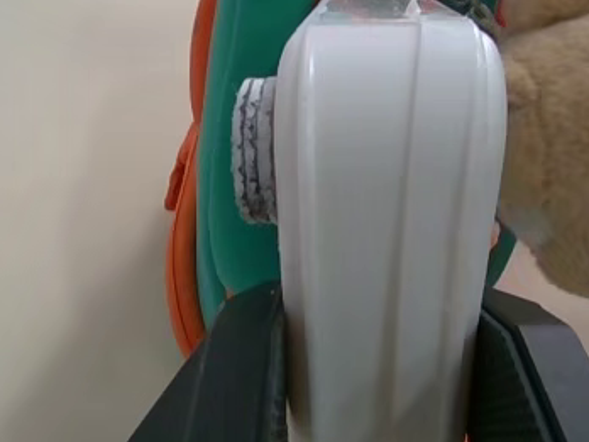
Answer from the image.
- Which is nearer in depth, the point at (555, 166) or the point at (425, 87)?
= point at (425, 87)
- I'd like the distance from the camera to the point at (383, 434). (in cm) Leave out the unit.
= 8.3
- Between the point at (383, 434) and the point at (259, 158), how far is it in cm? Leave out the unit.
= 4.0
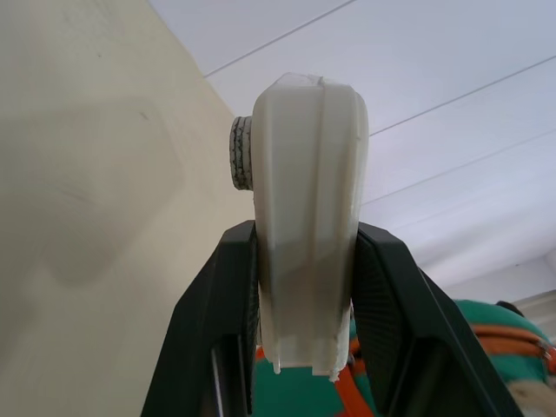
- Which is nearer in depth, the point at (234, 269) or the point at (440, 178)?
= point at (234, 269)
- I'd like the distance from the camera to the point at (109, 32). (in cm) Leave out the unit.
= 38.1
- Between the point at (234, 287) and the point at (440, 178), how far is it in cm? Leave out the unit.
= 95.0
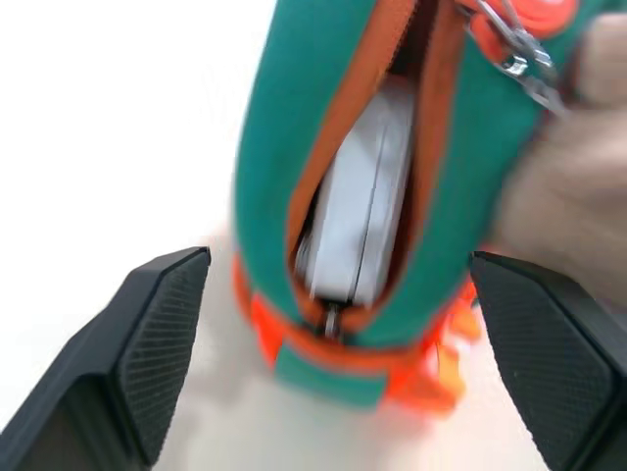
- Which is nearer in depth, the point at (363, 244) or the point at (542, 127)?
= point at (542, 127)
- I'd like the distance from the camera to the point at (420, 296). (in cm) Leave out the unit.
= 10.2
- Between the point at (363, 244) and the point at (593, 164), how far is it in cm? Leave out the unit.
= 5.5
